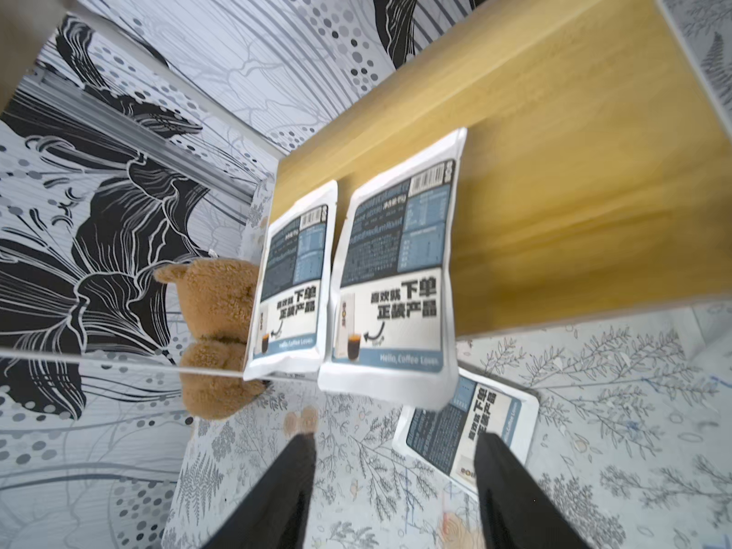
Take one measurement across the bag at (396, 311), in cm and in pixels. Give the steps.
Actual span ≈ 12.2 cm
Edges: (384, 400), (418, 153)
Apparent span = √((418 − 384)² + (400 − 153)²) = 249 px
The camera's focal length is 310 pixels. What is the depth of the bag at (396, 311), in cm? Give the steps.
Depth = focal length × actual span / apparent span = 310 × 12.2 / 249 = 15.2 cm
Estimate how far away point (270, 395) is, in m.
0.485
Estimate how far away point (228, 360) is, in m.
0.451
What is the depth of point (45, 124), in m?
0.547
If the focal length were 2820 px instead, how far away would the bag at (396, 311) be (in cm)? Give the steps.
Depth = focal length × actual span / apparent span = 2820 × 12.2 / 249 = 138.2 cm
